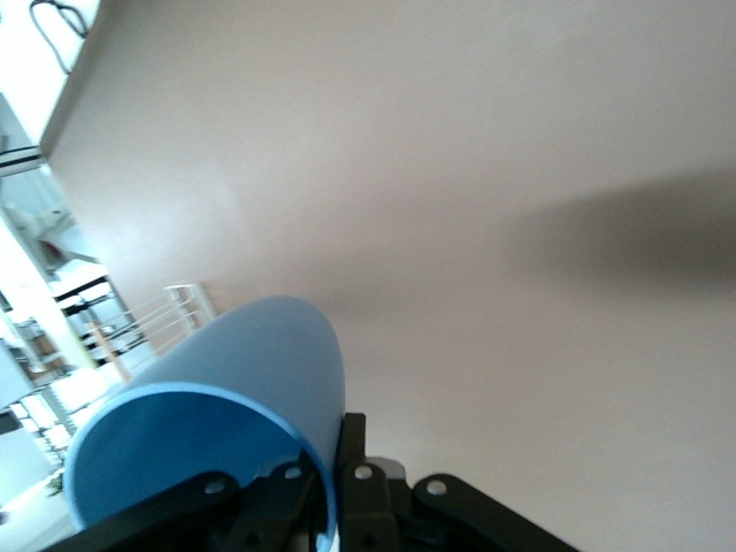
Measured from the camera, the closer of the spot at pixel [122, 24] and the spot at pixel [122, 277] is the spot at pixel [122, 24].
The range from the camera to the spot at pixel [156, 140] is 26.9 inches.
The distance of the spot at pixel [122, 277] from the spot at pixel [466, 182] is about 40.6 inches.
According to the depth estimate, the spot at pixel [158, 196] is 30.3 inches from the camera.
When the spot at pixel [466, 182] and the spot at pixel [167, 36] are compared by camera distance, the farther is the spot at pixel [167, 36].
